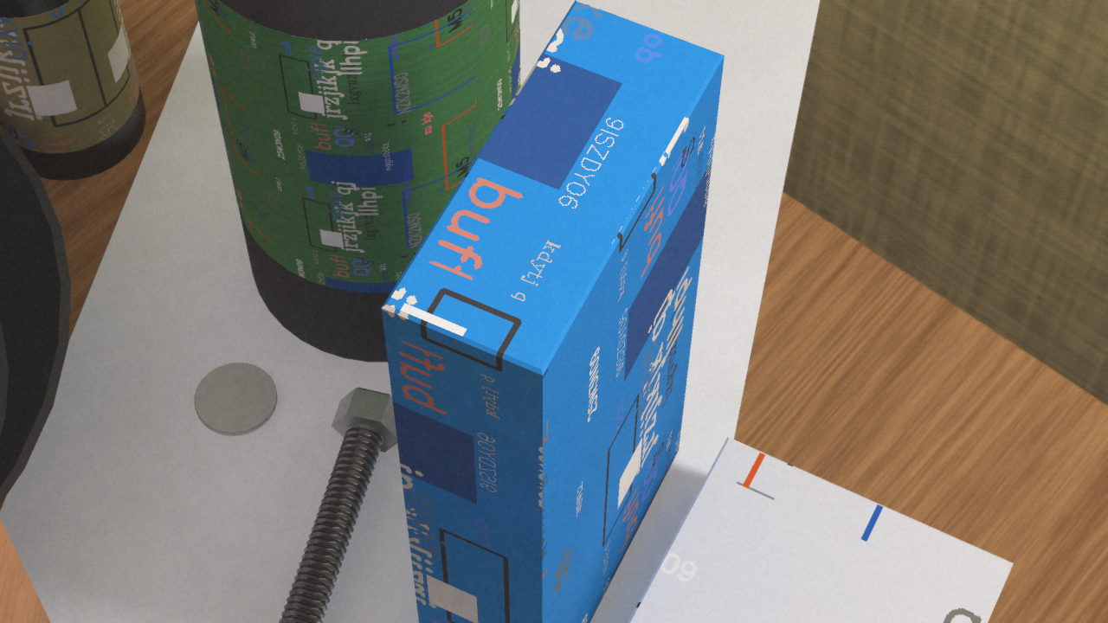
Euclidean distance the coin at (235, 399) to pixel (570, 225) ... 22.2 centimeters
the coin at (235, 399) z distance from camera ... 64.1 centimeters
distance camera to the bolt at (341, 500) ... 60.9 centimeters
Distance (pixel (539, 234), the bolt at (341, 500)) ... 18.6 centimeters
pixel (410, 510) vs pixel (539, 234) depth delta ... 6.8 centimeters
